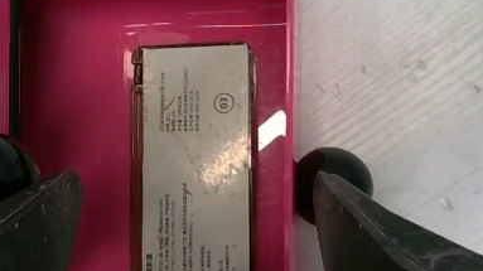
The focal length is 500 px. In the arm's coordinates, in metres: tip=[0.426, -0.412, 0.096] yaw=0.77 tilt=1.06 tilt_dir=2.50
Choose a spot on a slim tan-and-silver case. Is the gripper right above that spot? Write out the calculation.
Slim tan-and-silver case: pixel (192, 199)
Where the gripper would land: (234, 188)
Offset right in the picture ≈ -0.017 m
Offset up in the picture ≈ -0.005 m
Picture right, in the arm's axes = (cos(yaw), sin(yaw)) = (cos(0.77), sin(0.77)) = (0.718, 0.696)
Picture up, in the arm's axes = (-sin(yaw), cos(yaw)) = (-0.696, 0.718)
Move = offset right · picture right + offset up · picture up = -0.017 · (0.718, 0.696) + (-0.005) · (-0.696, 0.718) = (-0.009, -0.015) m
New position = tip + move = (0.426, -0.412) + (-0.009, -0.015) = (0.417, -0.427) m
Length of the move = √((-0.009)² + (-0.015)²) = 0.017 m
Lined up (within 0.02 m)? 0.017 < 0.02, so yes
